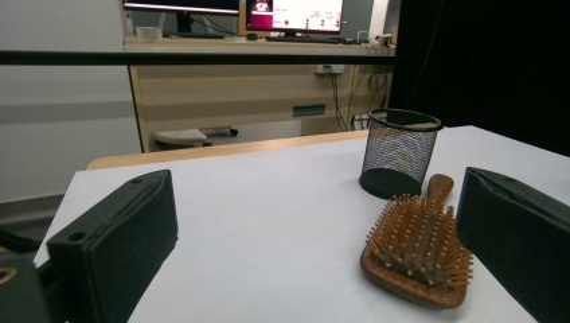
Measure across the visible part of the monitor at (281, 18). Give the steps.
Real size ≈ 59.3 cm
Opposite edges: (246, 18), (340, 18)
Size in pixels = 340 − 246 = 94 px
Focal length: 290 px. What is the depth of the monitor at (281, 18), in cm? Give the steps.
Distance from the camera = focal length × real size / size in pixels = 290 × 59.3 / 94 = 182.9 cm
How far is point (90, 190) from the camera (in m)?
0.353
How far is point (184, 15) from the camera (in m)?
1.645
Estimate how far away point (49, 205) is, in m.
1.318
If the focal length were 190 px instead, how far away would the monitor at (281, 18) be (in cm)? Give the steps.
Distance from the camera = focal length × real size / size in pixels = 190 × 59.3 / 94 = 119.9 cm
